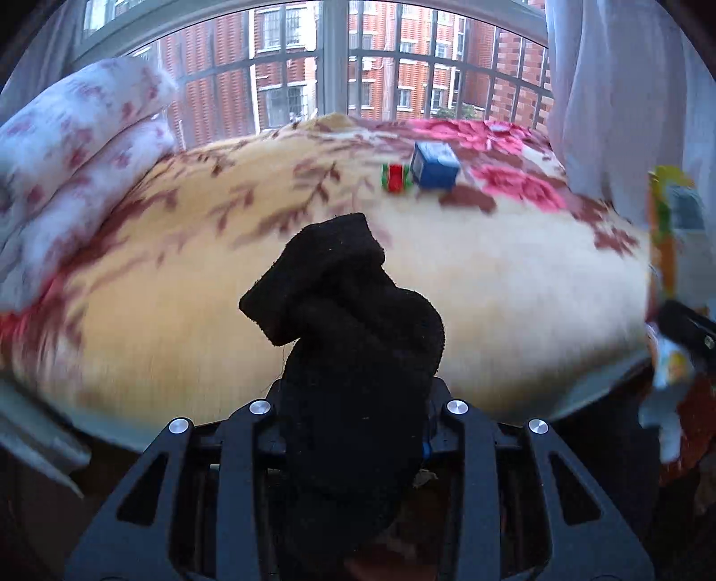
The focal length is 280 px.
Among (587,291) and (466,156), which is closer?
(587,291)

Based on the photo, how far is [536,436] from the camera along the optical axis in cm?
5.6

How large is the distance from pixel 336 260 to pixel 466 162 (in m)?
0.503

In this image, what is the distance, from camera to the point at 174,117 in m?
0.595

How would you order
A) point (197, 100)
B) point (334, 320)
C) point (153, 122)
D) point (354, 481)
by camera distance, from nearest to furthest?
point (354, 481) → point (334, 320) → point (153, 122) → point (197, 100)

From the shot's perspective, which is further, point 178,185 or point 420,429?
point 178,185

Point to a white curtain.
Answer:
(604, 90)

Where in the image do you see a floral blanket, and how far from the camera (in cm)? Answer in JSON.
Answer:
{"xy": [515, 291], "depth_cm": 19.1}

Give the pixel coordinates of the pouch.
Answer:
[667,233]

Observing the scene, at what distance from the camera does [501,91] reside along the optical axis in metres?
0.661

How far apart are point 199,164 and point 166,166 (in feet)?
0.297

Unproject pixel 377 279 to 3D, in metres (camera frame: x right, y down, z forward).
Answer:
(0.006, -0.005, 0.104)

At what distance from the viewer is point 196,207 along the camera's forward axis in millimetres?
318

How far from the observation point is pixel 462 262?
0.222m

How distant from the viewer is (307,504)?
2.05 inches

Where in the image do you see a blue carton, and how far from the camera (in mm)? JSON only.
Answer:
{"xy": [434, 168], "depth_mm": 350}

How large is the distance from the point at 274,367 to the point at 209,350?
0.146 ft

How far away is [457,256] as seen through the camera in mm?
233

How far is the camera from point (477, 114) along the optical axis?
726mm

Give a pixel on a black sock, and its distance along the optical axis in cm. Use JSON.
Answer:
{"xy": [345, 313], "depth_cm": 8.8}

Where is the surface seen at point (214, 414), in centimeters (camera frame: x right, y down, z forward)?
(-8.8, 7.4, 13.7)

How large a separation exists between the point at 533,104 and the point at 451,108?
0.351 meters
